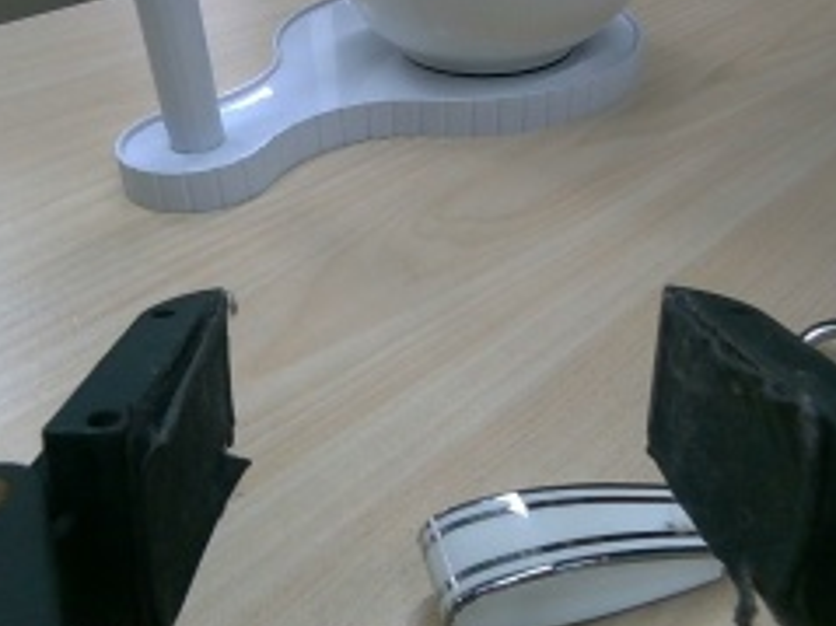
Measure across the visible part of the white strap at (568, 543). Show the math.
True span ≈ 2.3 cm
Edges: (554, 487), (587, 619)
Span in the image = sqrt((587 - 554)^2 + (619 - 487)^2) = 136 px
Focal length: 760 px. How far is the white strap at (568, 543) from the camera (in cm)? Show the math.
Depth = focal length * true span / span in the image = 760 * 2.3 / 136 = 12.9 cm
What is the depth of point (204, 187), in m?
0.254
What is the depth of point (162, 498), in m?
0.074
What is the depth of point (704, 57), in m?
0.351
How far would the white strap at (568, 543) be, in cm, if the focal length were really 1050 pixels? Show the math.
Depth = focal length * true span / span in the image = 1050 * 2.3 / 136 = 17.8 cm
